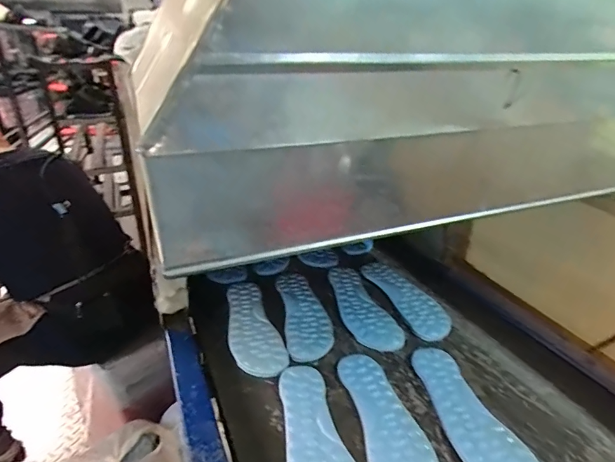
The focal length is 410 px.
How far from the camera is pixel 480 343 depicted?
65.0cm

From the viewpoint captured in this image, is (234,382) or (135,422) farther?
(135,422)

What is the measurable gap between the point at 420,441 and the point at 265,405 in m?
0.200

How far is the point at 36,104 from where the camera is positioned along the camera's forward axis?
2420mm

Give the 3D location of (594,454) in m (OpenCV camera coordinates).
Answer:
(0.340, 0.264, 0.486)

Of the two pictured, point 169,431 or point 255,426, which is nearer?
point 255,426

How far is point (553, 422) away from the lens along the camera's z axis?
529mm

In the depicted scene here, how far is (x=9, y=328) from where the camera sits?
100.3cm

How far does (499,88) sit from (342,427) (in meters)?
0.428

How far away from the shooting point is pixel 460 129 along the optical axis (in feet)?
1.120

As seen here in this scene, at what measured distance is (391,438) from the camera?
1.633 feet

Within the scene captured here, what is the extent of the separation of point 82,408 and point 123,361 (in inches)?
8.75

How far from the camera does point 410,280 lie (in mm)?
801

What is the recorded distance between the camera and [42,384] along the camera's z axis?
134.9 centimetres

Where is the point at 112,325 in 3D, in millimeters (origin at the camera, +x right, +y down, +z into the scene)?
(-511, 247, 1073)

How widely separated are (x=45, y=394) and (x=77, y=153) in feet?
5.566

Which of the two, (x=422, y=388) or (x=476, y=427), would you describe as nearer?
(x=476, y=427)

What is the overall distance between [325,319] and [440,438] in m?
0.257

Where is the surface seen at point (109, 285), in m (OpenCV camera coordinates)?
(-0.488, 0.134, 1.012)

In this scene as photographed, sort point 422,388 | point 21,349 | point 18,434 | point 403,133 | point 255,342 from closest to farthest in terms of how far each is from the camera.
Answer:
point 403,133 < point 422,388 < point 255,342 < point 21,349 < point 18,434

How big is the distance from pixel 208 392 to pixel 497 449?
1.215 ft

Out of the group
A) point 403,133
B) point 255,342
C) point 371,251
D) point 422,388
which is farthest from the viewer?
point 371,251

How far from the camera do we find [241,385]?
1.901 feet
